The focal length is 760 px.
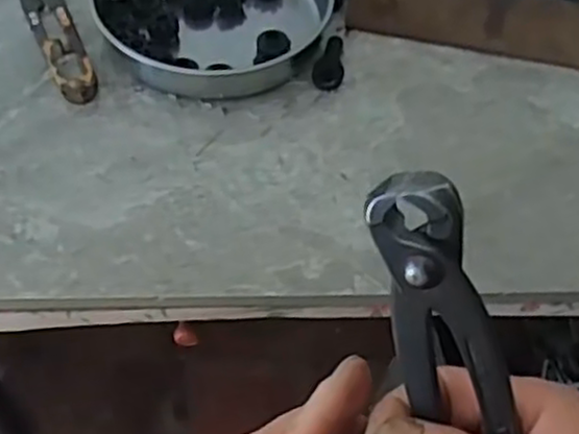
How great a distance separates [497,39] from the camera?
0.487m

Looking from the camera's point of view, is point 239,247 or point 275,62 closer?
point 239,247

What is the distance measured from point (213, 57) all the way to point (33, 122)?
0.365ft

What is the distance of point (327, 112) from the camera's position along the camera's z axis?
446 mm

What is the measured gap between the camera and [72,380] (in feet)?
3.218

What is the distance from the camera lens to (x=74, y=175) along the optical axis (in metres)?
0.402

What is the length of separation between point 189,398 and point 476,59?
2.293ft

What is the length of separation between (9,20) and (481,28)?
0.954 ft

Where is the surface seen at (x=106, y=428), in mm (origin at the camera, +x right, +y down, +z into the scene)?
(-252, 291, 1012)

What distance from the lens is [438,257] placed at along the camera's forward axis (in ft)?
0.702

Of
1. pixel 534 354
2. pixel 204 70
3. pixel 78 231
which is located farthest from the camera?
pixel 534 354

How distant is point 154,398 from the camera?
102.3cm

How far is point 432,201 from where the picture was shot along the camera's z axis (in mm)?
204

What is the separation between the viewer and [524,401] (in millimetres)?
241

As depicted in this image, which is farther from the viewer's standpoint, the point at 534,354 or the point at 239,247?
the point at 534,354

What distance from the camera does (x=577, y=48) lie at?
0.483m

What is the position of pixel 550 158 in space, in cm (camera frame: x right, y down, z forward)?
(14.7, -3.3, 43.7)

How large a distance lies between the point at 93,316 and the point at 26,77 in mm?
162

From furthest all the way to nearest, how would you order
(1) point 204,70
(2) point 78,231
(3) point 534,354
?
1. (3) point 534,354
2. (1) point 204,70
3. (2) point 78,231

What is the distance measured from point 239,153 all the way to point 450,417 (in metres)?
0.211

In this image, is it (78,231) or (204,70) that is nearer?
(78,231)

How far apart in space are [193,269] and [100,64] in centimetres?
15.8

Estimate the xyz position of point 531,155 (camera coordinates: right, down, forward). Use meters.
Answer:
(0.137, -0.034, 0.438)
